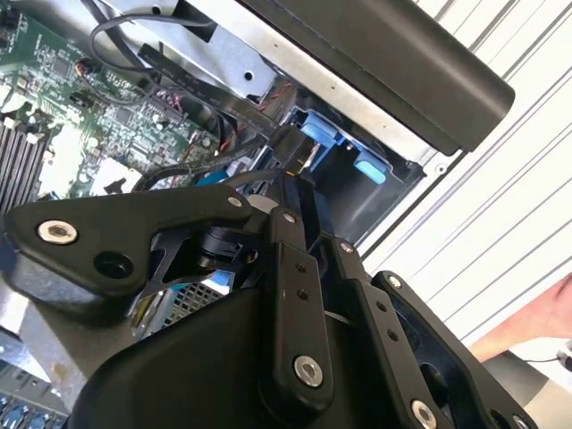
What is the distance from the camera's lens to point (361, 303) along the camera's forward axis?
0.094m

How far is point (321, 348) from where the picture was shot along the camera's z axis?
7.4 centimetres

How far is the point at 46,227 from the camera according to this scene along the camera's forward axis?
2.76 inches

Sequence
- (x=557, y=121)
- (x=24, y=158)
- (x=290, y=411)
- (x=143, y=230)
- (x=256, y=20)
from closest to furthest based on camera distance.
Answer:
1. (x=290, y=411)
2. (x=143, y=230)
3. (x=256, y=20)
4. (x=557, y=121)
5. (x=24, y=158)

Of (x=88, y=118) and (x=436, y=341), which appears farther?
(x=88, y=118)

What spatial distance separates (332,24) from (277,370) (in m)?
0.124

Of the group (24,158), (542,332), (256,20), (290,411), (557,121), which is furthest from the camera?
(542,332)

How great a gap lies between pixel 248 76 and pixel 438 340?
0.177m

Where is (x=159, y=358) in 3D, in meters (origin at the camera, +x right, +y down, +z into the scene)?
(-0.022, 0.026, 0.063)

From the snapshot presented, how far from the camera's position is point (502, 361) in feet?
2.678

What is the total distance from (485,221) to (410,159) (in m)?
0.241

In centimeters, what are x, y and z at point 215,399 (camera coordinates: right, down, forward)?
(-1.2, 3.3, 6.1)

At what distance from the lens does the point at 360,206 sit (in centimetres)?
21.9

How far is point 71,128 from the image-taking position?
1.040 ft

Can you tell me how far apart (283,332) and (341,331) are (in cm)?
2.4

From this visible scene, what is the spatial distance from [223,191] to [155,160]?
23.6cm

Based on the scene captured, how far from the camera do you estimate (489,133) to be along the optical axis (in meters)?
0.149

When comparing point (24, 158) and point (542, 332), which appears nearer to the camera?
point (24, 158)

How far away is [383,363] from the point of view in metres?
0.075

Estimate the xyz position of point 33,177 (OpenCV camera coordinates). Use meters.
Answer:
(-0.244, -0.034, 0.341)

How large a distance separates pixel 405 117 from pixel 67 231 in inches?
5.16

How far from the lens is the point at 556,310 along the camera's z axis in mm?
418

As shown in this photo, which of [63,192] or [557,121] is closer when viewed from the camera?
[557,121]
